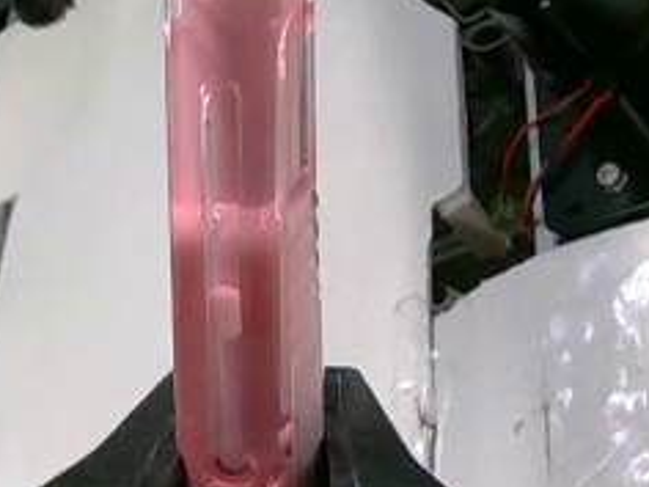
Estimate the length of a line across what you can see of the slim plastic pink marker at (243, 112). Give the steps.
Real size ≈ 1.3 cm
Edge pixels: (169, 112), (312, 112)
Size in pixels = 312 - 169 = 143 px
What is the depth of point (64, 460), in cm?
61.8
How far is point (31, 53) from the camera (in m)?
0.903
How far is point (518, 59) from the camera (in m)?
0.532
